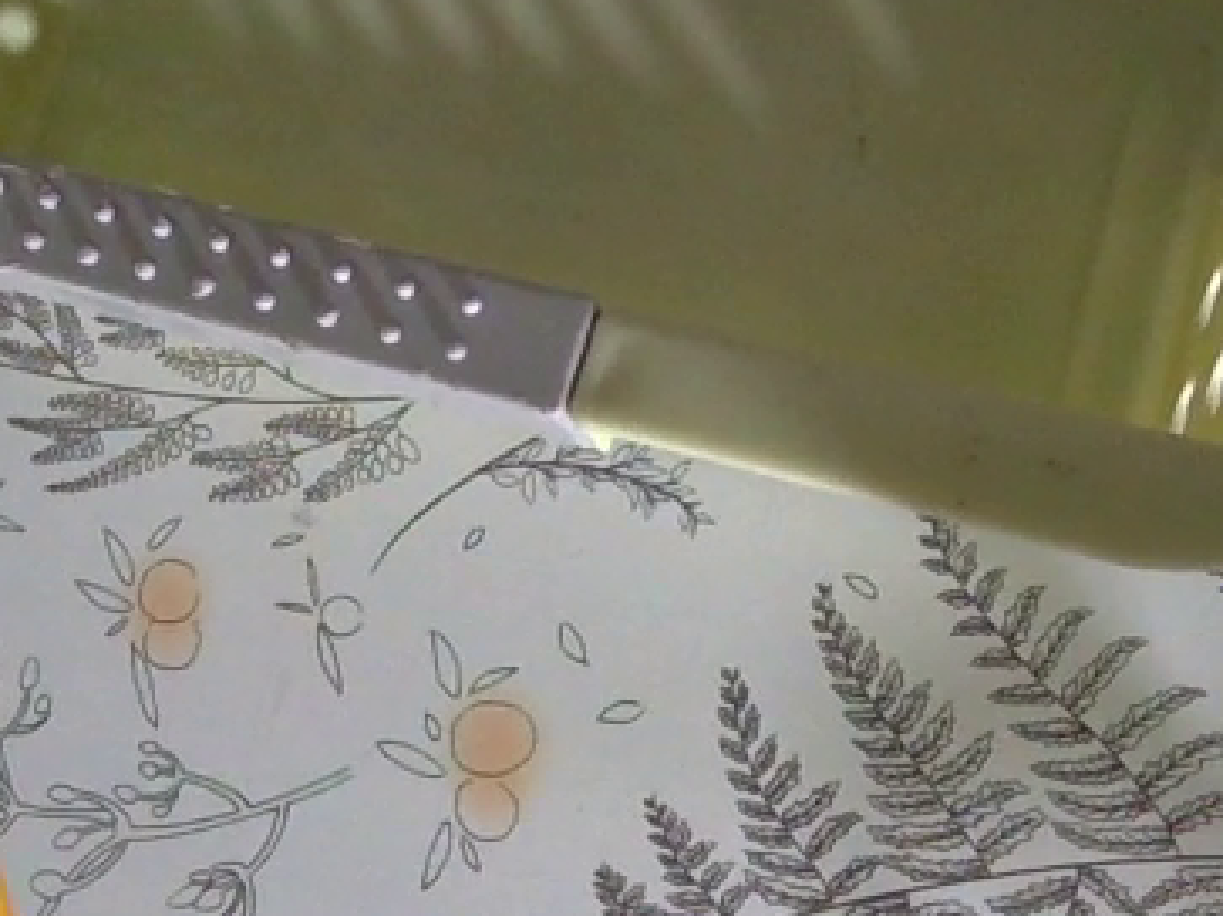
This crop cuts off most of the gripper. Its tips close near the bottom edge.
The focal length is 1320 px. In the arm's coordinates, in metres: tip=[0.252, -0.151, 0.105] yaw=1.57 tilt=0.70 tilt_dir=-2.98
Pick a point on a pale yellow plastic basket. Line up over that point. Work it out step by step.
Pale yellow plastic basket: pixel (975, 18)
Where the gripper would land: (752, 824)
Offset right in the picture ~ 0.039 m
Offset up in the picture ~ 0.116 m
Picture right, in the arm's axes = (cos(yaw), sin(yaw)) = (cos(1.57), sin(1.57)) = (0.001, 1.000)
Picture up, in the arm's axes = (-sin(yaw), cos(yaw)) = (-1.000, 0.001)
Move = offset right * picture right + offset up * picture up = 0.039 * (0.001, 1.000) + 0.116 * (-1.000, 0.001) = (-0.116, 0.039) m
New position = tip + move = (0.252, -0.151) + (-0.116, 0.039) = (0.136, -0.112) m
Length of the move = sqrt((-0.116)**2 + 0.039**2) = 0.122 m
Lined up before moving (within 0.02 m)? 0.122 >= 0.02, so no
